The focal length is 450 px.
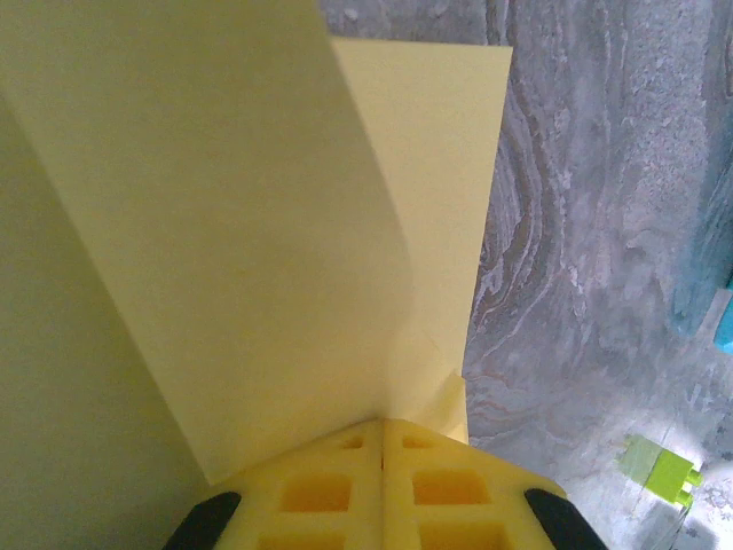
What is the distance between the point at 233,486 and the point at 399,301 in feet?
0.135

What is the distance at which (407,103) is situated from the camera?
0.231 ft

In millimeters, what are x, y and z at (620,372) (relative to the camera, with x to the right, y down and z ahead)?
(107, 42, 192)

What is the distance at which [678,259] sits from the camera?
194 mm

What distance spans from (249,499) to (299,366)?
21 mm

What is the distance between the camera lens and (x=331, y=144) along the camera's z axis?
0.210 feet

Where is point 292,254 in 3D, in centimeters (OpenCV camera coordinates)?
(-1.2, -0.3, 6.6)

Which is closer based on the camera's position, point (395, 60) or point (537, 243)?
point (395, 60)

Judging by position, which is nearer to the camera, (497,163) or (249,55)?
(249,55)

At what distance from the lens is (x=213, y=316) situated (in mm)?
61

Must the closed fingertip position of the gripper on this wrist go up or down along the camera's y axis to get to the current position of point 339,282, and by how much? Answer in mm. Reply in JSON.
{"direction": "up", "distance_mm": 34}

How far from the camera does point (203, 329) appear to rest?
0.061 meters

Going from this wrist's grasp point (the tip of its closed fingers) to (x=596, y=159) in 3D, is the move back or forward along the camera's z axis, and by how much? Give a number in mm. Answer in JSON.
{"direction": "forward", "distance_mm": 24}

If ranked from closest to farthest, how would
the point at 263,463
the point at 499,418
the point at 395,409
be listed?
the point at 263,463 → the point at 395,409 → the point at 499,418

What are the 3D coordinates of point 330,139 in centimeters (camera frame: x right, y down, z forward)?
(-0.6, -1.9, 6.4)

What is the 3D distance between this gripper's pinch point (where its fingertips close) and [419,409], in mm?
12

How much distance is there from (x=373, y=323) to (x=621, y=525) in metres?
0.333

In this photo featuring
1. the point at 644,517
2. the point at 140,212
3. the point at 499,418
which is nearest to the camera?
the point at 140,212

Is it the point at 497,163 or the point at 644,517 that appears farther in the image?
the point at 644,517

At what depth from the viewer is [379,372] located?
87 millimetres

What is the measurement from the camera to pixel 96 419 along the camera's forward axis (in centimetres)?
5.5

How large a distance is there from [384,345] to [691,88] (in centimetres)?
13.7

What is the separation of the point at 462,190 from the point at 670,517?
57.0 centimetres

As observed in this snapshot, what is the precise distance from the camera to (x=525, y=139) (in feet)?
0.309

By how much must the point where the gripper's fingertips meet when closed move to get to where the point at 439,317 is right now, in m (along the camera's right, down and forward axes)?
(0.013, -0.026, 0.001)

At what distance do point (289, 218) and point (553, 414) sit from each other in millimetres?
132

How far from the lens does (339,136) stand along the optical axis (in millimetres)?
65
